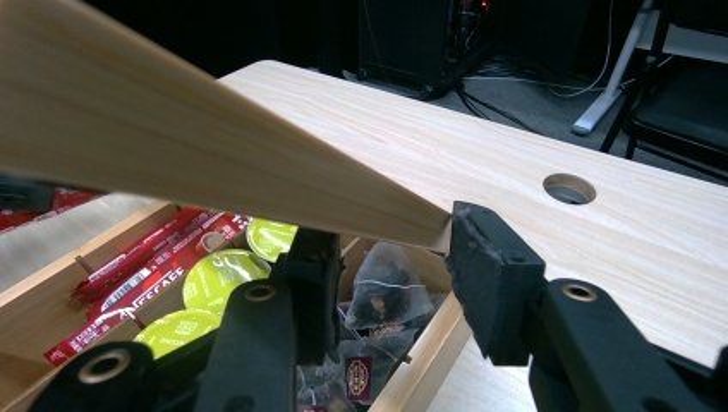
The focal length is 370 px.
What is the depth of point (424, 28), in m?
1.566
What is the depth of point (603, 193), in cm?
37.5
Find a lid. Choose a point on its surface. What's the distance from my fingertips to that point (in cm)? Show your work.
Where the fingertips would meet: at (392, 227), depth ≈ 11.2 cm
Lid: at (229, 268), depth ≈ 23.1 cm
Forward = object depth - fingertip depth = 23.1 - 11.2 = 11.9 cm
Right of the fingertips ≈ -9.2 cm
Down from the fingertips ≈ 3.3 cm
Total distance = √(forward² + right² + down²) = √(11.9² + (-9.2)² + 3.3²) = 15.4 cm
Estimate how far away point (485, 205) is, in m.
0.369
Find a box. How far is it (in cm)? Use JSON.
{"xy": [42, 316], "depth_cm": 23.5}
